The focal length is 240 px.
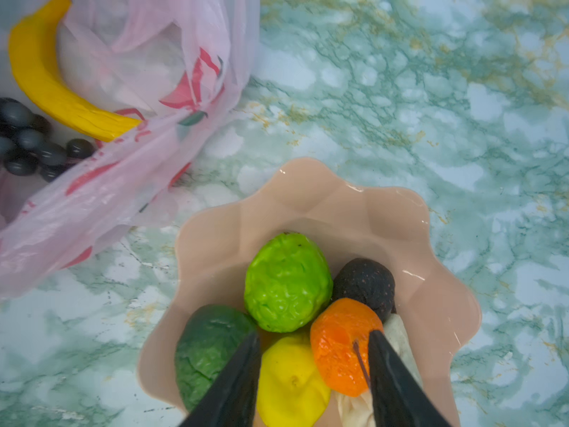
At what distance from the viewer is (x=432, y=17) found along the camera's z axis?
0.257m

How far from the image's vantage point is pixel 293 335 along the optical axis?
7.45 inches

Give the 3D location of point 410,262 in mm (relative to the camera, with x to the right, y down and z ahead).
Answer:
(116, 42, 206)

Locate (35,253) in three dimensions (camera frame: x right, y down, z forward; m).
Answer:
(-0.170, 0.026, 0.188)

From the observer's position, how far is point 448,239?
24.1 cm

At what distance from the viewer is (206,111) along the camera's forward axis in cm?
19.3

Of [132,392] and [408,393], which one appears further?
[132,392]

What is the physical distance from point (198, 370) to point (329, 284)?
10.3 cm

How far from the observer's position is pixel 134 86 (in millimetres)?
262

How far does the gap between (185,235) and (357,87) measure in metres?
0.224

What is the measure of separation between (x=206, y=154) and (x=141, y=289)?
5.46 inches

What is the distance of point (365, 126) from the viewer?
0.252m

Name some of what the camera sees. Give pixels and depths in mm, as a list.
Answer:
- pink plastic bag [107, 192]: 191 mm
- peach dish [304, 185]: 199 mm
- small orange fruit [340, 347]: 145 mm
- yellow banana [45, 93]: 233 mm

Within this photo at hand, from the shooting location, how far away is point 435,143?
248 millimetres

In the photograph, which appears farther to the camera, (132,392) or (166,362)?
(132,392)

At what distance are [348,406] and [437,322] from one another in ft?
0.327

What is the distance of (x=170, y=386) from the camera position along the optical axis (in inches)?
7.35

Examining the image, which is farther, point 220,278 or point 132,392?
point 132,392
